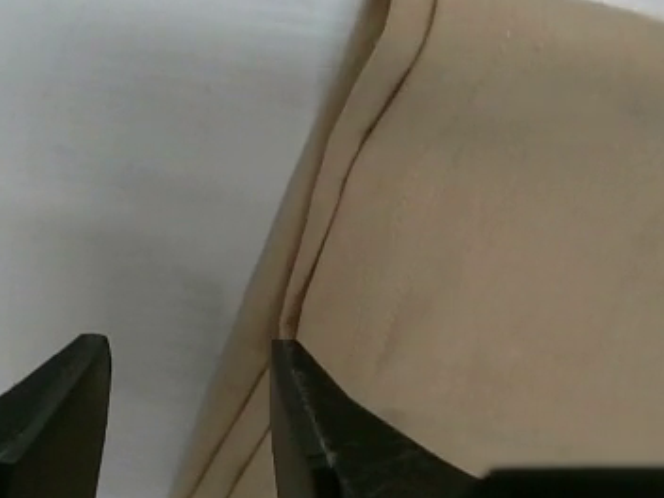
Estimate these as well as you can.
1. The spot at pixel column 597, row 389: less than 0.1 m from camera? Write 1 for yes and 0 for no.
0
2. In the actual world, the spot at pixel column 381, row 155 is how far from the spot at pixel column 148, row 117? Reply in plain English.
I get 0.055 m.
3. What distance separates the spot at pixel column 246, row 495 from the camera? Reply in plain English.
Somewhere near 0.213 m.
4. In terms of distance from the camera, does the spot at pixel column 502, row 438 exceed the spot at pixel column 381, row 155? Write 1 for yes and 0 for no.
1
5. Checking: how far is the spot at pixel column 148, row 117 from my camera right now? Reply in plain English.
The depth is 0.171 m.
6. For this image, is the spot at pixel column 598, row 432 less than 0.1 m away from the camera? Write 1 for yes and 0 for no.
0
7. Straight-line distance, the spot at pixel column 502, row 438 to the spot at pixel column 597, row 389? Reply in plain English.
Best guess: 0.027 m.
